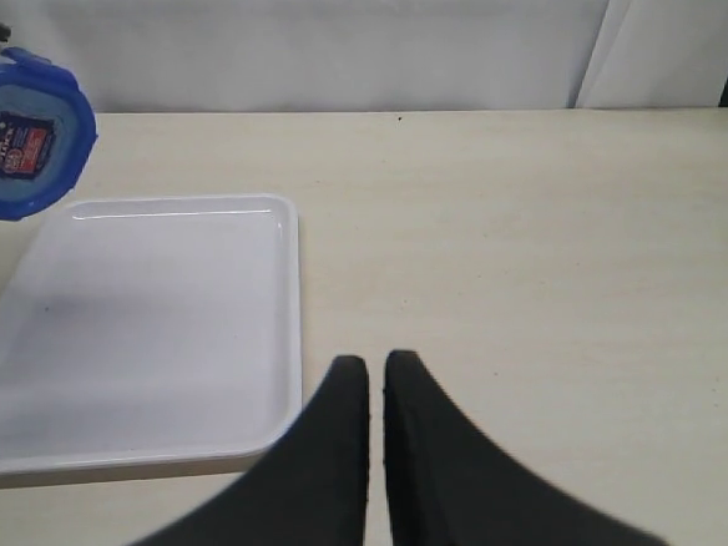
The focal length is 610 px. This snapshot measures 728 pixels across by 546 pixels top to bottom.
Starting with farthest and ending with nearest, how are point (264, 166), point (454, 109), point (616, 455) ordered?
point (454, 109)
point (264, 166)
point (616, 455)

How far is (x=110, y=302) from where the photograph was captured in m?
0.413

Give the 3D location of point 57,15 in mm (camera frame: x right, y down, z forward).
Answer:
(-307, -258, 608)

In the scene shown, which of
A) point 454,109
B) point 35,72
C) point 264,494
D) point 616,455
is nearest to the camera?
point 264,494

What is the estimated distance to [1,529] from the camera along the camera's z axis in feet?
0.939

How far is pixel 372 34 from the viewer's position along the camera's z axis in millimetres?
643

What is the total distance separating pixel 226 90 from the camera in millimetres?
672

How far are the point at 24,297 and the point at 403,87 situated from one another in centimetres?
44.6

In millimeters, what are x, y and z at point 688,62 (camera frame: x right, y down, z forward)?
(353, -229, 676)

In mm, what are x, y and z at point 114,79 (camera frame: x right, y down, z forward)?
(-269, -209, 654)

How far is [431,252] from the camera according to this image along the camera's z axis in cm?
47.0

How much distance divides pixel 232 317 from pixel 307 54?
36.3 centimetres

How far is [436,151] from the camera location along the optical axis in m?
0.613

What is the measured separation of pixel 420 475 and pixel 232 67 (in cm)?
64.9

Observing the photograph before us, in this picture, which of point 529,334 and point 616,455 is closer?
point 616,455

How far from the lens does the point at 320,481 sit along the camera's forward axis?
7.2 cm

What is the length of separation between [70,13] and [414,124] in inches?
14.48

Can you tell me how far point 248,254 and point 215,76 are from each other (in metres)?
0.293

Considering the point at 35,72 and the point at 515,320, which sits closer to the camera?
the point at 35,72

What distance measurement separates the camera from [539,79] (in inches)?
27.09

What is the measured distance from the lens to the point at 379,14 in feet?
2.067

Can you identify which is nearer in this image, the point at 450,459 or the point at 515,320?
the point at 450,459

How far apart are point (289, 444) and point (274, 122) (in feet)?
2.029
